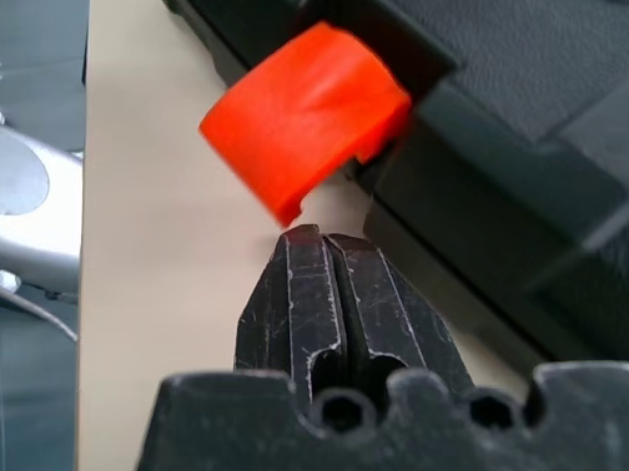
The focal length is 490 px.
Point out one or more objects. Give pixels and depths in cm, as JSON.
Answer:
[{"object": "orange latch", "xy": [306, 115], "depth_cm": 10.2}]

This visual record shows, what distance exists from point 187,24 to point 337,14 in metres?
0.083

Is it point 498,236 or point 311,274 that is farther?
point 498,236

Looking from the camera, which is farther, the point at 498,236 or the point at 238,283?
the point at 238,283

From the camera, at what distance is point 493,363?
13.8 cm

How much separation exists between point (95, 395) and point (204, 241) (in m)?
0.051

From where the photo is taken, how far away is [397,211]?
5.15 inches

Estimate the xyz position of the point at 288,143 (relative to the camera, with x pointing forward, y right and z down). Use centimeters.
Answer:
(10.0, -0.5, -1.9)

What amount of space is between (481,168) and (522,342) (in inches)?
1.89

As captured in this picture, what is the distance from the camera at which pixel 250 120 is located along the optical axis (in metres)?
0.103

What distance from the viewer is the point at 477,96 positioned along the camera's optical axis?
104 mm

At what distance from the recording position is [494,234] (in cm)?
11.1

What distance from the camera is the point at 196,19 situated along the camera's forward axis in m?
0.165

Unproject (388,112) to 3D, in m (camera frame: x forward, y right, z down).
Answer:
(0.104, 0.015, -0.026)

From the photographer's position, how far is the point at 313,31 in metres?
0.113

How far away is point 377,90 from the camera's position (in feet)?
0.345

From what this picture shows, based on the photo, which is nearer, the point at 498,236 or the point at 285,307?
the point at 285,307

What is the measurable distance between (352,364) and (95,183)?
0.115m
